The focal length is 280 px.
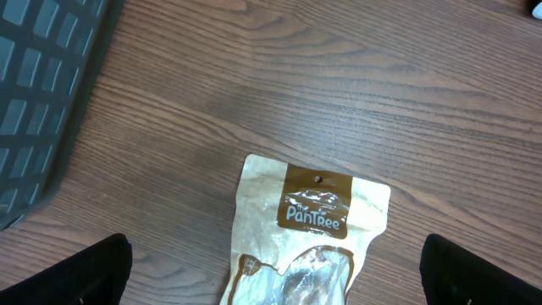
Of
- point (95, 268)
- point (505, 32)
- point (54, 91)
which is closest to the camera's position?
point (95, 268)

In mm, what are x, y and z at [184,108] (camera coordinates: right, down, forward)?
(-92, -46, 286)

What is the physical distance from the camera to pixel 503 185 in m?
0.290

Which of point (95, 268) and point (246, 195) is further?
point (246, 195)

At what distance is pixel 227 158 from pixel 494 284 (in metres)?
0.247

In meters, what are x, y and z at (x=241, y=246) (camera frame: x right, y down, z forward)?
(-0.031, 0.094, 0.277)

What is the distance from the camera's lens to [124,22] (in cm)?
28.4

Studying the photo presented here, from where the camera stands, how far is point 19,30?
0.565ft

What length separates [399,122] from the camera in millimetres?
288

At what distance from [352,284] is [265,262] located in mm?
101

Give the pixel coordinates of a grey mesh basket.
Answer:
(38,94)

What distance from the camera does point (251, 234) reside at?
0.893 feet

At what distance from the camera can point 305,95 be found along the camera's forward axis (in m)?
0.287

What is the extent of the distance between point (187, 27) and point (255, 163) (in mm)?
157

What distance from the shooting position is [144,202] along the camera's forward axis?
0.290m

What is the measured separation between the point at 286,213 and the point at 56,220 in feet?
0.806

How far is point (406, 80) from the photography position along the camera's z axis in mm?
286

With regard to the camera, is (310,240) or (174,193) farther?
(174,193)
